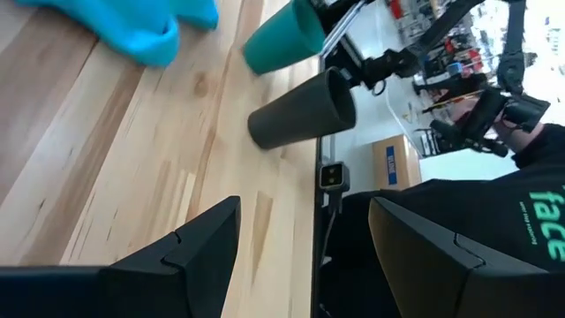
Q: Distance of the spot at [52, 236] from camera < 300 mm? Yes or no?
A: Yes
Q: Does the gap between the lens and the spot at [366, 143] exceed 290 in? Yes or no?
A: No
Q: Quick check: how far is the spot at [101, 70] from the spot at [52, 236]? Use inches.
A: It comes to 5.7 in.
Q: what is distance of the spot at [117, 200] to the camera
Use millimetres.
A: Around 238 mm.
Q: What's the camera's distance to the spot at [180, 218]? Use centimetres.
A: It's roughly 28.0 cm from the lens.
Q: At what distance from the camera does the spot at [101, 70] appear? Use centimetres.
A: About 25.4 cm from the camera.
